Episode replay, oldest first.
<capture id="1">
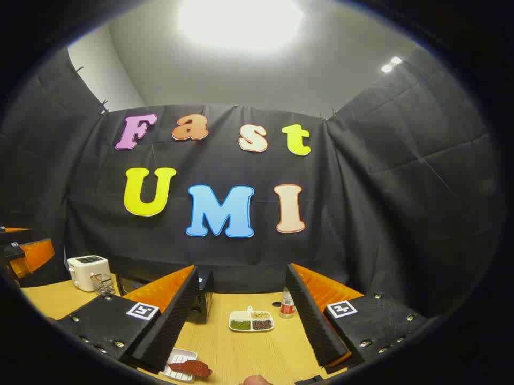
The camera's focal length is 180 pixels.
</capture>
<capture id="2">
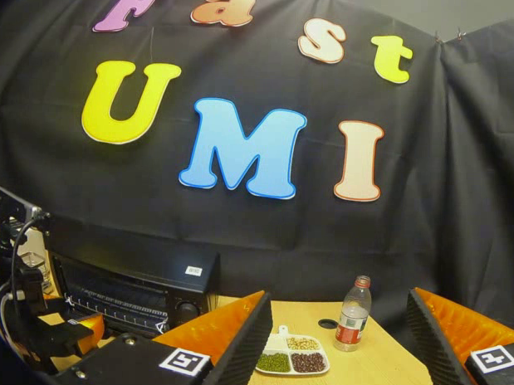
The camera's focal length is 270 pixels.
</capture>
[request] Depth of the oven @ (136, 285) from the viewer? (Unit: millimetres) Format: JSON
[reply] {"estimate_mm": 380}
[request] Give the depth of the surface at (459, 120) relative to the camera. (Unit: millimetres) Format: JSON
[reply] {"estimate_mm": 887}
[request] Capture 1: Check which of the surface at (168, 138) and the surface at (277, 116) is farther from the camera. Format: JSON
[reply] {"estimate": "surface at (277, 116)"}
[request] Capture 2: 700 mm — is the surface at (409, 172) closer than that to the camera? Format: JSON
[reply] {"estimate": false}
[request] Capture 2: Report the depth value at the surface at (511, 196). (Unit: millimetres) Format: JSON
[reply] {"estimate_mm": 641}
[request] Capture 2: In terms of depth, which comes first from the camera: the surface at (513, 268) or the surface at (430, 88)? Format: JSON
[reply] {"estimate": "surface at (513, 268)"}
